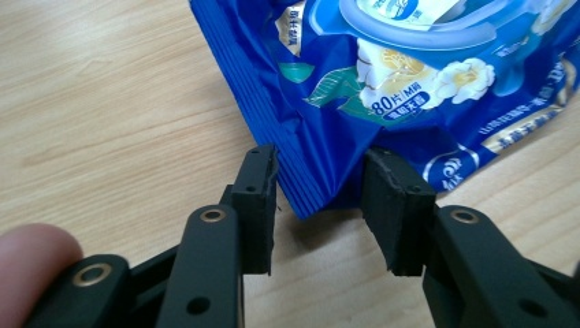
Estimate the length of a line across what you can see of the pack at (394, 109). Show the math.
Physical size ~ 13.1 cm
Opposite edges: (241, 109), (560, 109)
Size in pixels = 560 - 241 = 319 px
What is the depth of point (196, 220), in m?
0.069
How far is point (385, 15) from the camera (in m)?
0.123
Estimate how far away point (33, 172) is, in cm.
14.8
